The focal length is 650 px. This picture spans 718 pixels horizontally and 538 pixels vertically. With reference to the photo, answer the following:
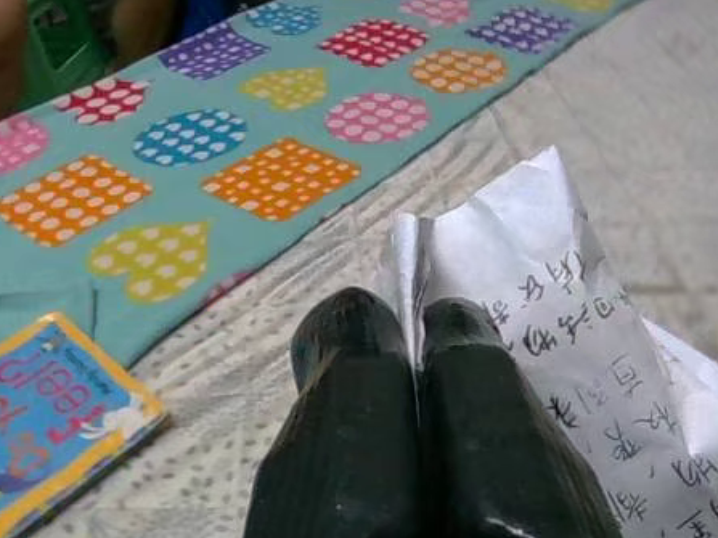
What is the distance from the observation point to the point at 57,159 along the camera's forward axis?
2.510ft

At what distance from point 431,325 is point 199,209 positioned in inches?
24.35

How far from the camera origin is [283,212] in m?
0.669

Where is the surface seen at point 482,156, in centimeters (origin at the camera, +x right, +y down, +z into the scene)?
(13.7, -12.4, 73.2)

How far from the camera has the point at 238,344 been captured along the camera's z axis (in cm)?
53.6

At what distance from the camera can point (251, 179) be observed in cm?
71.7

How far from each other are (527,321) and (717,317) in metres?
0.498

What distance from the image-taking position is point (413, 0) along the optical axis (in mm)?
1057

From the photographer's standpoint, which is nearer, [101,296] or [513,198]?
[513,198]

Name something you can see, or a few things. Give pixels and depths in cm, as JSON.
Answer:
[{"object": "crumpled white paper", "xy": [590, 381], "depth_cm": 11.1}]

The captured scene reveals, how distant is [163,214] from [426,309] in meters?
0.621

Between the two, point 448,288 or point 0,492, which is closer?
point 448,288

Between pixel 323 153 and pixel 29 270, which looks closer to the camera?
pixel 29 270

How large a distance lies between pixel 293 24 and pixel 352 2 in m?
0.115

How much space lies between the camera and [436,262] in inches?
4.50

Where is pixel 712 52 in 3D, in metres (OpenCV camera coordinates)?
(0.475, -0.291, 0.895)

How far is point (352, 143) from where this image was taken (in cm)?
76.4

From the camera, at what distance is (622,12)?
39.37 inches
